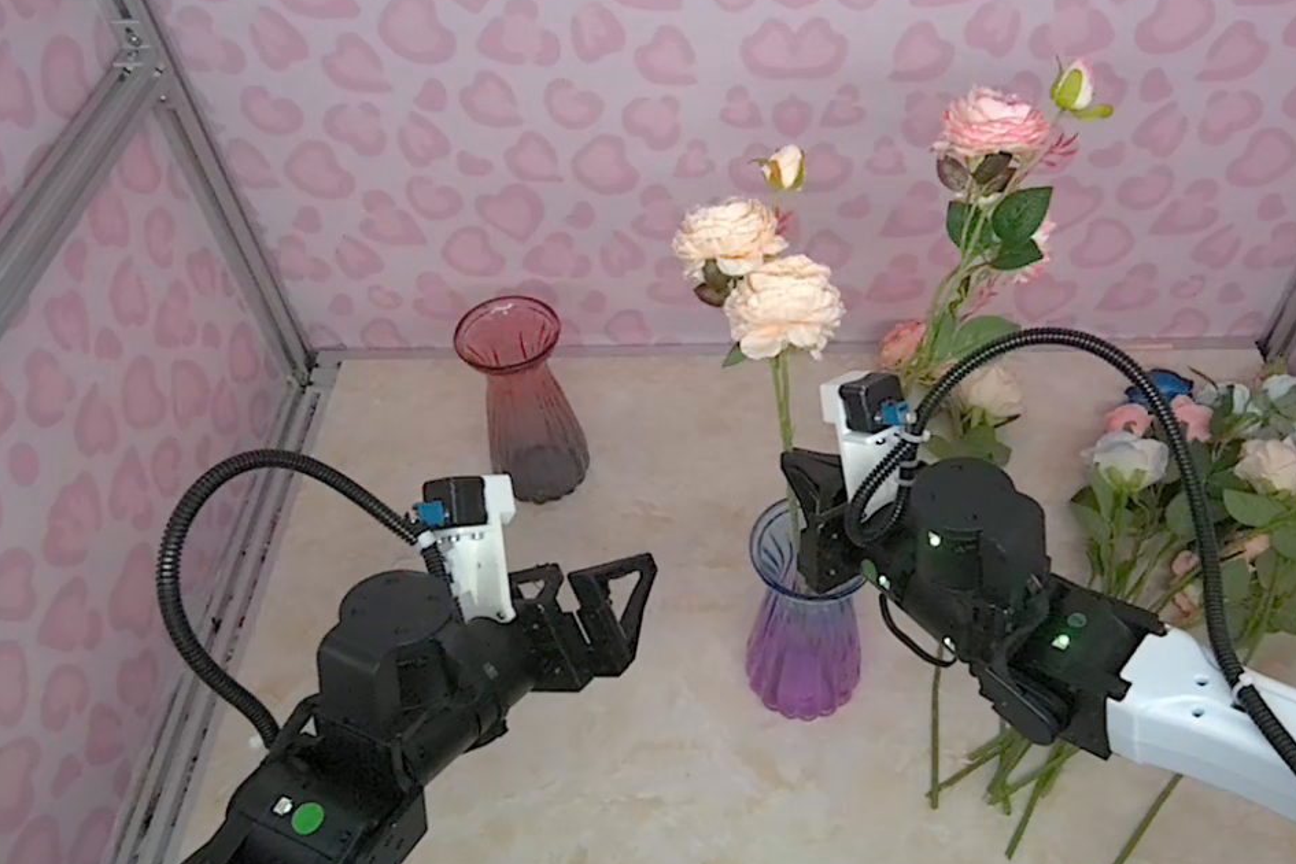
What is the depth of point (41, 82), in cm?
83.4
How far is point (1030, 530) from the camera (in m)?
0.55
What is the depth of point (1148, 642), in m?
0.56
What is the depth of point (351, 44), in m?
0.97
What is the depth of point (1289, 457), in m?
1.01
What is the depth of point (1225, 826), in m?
0.87
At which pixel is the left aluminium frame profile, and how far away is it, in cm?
(120, 93), 89.3 cm
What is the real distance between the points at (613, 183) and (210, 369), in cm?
47.4
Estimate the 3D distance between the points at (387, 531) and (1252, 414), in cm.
91.9
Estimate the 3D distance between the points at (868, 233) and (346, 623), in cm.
78.8
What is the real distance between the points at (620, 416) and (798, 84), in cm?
41.6
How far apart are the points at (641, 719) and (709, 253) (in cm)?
47.3
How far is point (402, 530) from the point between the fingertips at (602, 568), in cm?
15.6
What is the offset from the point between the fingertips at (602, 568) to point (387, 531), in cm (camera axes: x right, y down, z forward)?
-11.1, -3.7, -11.7
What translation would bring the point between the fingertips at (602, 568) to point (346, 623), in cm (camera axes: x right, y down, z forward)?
-10.3, 0.2, -20.0
